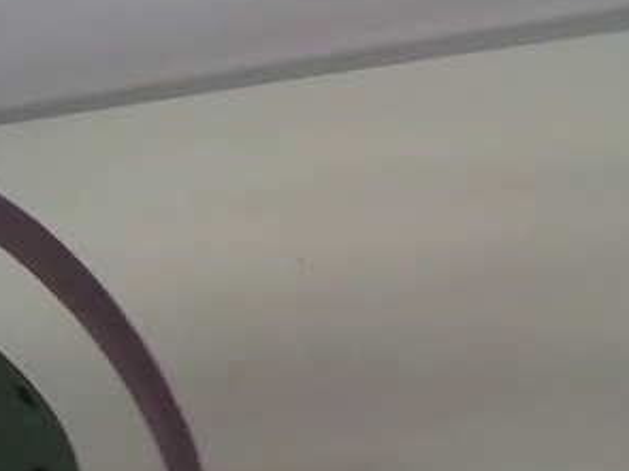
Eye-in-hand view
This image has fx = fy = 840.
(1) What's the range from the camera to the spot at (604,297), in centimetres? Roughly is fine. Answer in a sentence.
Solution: The spot at (604,297) lies at roughly 38 cm from the camera.
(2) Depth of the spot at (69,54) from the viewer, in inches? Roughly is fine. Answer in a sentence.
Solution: From the viewpoint of this photo, the spot at (69,54) is 28 in away.
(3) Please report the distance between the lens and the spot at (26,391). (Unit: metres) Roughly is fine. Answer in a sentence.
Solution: Relative to the camera, the spot at (26,391) sits at a depth of 0.22 m.
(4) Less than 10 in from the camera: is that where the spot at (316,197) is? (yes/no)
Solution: no
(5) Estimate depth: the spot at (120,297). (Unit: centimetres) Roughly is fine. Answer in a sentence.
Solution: The range from the camera to the spot at (120,297) is 52 cm.
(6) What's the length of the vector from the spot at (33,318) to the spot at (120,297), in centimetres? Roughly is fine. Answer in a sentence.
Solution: The distance from the spot at (33,318) to the spot at (120,297) is 6 cm.
